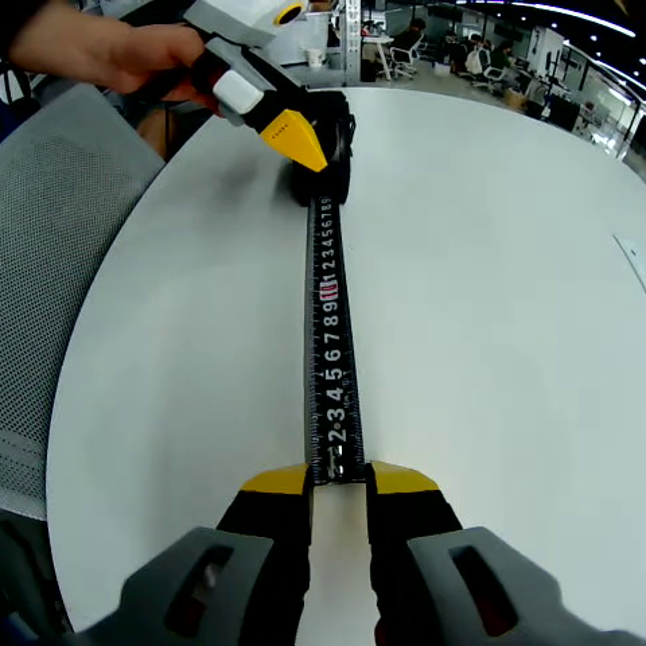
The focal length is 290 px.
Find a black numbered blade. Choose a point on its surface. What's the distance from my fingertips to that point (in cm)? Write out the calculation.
Where the fingertips would meet: pixel (339, 460), depth ≈ 12.5 cm
Black numbered blade: pixel (337, 456), depth ≈ 11.5 cm
Ahead = object depth - fingertip depth = 11.5 - 12.5 = -1.0 cm
Right of the fingertips ≈ -0.1 cm
Down from the fingertips ≈ -0.7 cm
Straight-line distance = √(ahead² + right² + down²) = √((-1.0)² + (-0.1)² + (-0.7)²) = 1.2 cm
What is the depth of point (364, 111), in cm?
33.7
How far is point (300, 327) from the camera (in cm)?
16.4
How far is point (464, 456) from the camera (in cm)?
12.5
